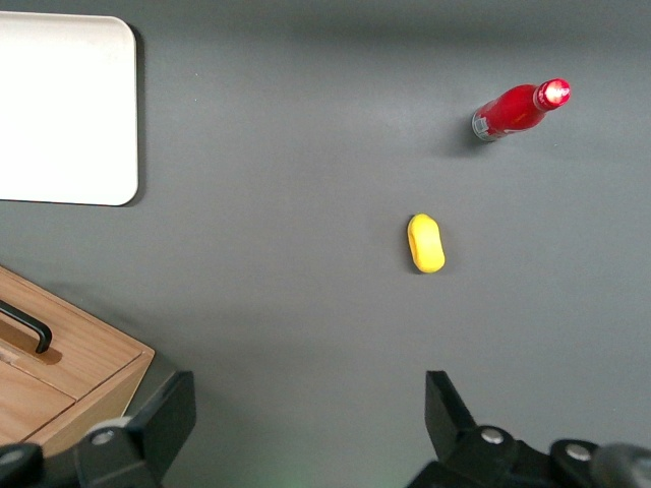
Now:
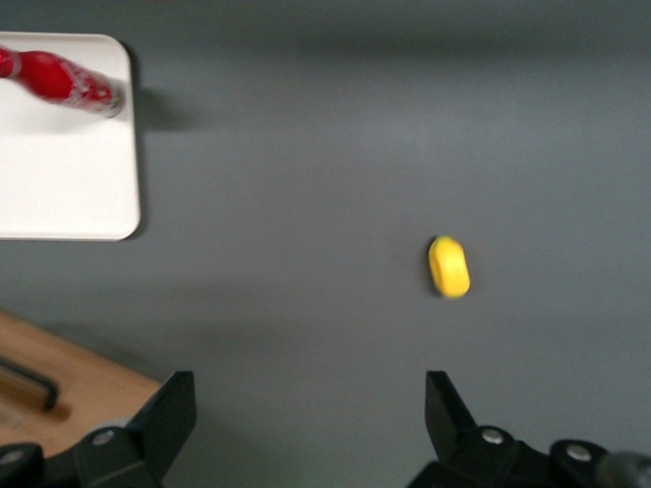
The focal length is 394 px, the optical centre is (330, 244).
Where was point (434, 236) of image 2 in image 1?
[413, 214]
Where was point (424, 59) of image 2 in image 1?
[407, 46]
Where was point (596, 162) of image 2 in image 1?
[571, 149]
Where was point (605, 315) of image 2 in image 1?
[580, 300]
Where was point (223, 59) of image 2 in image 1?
[220, 42]
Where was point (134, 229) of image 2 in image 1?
[133, 196]
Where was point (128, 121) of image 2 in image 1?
[132, 96]
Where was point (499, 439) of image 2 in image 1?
on the gripper
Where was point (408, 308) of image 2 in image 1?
[386, 283]
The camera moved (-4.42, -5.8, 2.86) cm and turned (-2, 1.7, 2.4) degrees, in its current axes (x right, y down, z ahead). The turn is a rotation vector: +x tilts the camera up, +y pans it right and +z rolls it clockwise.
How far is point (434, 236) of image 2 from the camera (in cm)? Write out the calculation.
Match in image 1: (413, 214)
Lens distortion: small
Without the rotation = (413, 214) rotated by (2, -1.7, -2.4) degrees = (400, 197)
Parallax in y = 197 - 236 = -39 px
Pixels from centre = 197 - 244 = -47 px
Depth = (focal length * move down - pixels from centre * move ahead) / parallax = (394 * (-5.8) - (-47) * 2.86) / (-39) = (-2285.2 - (-134.42)) / (-39) = -2150.78 / (-39) = 55.1 cm
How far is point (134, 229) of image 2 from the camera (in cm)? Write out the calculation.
Match in image 1: (133, 196)
Lens distortion: small
Without the rotation = (133, 196) rotated by (2, -1.7, -2.4) degrees = (115, 190)
Parallax in y = 190 - 229 = -39 px
Pixels from centre = 190 - 244 = -54 px
Depth = (focal length * move down - pixels from centre * move ahead) / parallax = (394 * (-5.8) - (-54) * 2.86) / (-39) = (-2285.2 - (-154.44)) / (-39) = -2130.76 / (-39) = 54.6 cm
